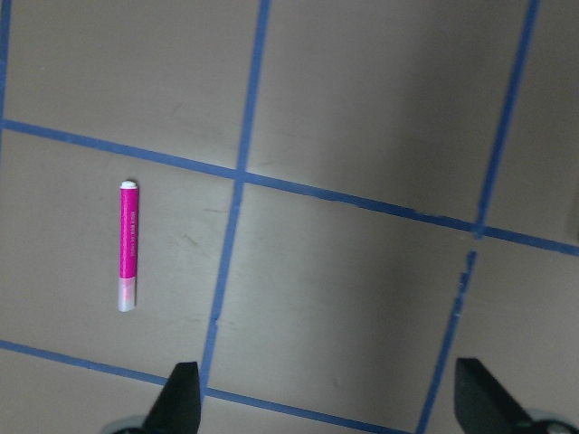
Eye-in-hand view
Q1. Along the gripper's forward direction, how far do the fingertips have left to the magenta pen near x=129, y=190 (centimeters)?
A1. Close to 26.0 centimeters.

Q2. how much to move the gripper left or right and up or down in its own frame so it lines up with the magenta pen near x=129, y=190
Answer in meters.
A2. It's 0.174 meters left and 0.056 meters up.

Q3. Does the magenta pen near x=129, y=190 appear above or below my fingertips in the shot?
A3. In the shot, the magenta pen near x=129, y=190 is above the fingertips.

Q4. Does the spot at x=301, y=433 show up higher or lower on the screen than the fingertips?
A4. The spot at x=301, y=433 is lower in the photo.

